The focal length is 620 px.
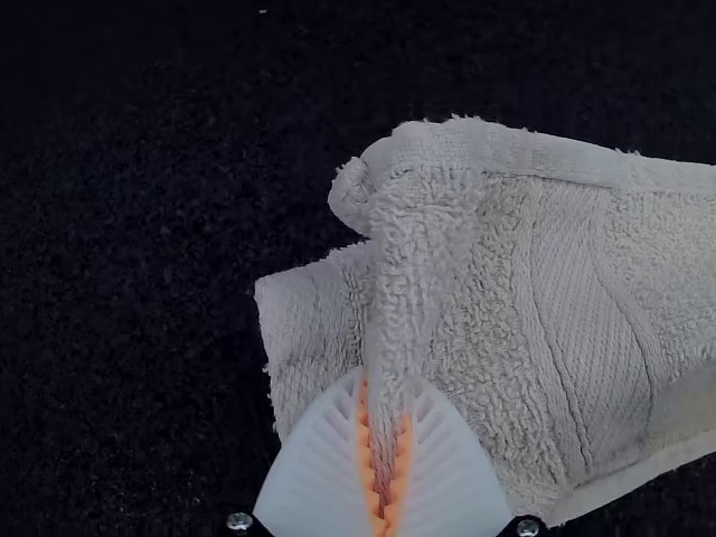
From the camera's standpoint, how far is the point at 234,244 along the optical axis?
16.9 centimetres

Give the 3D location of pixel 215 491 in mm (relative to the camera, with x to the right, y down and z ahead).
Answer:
(-47, 57, 150)

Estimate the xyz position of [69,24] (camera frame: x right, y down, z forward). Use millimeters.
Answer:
(-122, -97, 184)

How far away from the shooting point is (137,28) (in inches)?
7.32

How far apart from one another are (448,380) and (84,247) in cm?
11.2

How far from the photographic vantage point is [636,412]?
0.15m

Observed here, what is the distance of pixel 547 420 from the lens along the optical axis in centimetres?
14.3

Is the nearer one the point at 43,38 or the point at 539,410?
the point at 539,410

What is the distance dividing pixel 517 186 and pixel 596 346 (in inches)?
1.80

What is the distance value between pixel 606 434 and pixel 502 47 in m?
0.13

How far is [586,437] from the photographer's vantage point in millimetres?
144

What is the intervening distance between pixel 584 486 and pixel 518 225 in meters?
0.07

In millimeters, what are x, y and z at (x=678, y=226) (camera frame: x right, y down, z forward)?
(83, -15, 160)

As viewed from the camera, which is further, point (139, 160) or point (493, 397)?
point (139, 160)

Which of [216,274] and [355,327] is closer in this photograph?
[355,327]

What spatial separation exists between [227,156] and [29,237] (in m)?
0.07

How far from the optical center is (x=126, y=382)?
155 mm

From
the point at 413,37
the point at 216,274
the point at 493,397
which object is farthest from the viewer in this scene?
the point at 413,37

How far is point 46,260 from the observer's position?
16.1 centimetres

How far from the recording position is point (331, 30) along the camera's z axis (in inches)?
7.60

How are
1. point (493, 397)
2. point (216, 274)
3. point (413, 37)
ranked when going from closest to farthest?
point (493, 397) < point (216, 274) < point (413, 37)

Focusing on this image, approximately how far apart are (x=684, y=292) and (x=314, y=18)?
0.15m

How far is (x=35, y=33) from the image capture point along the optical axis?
0.597 feet
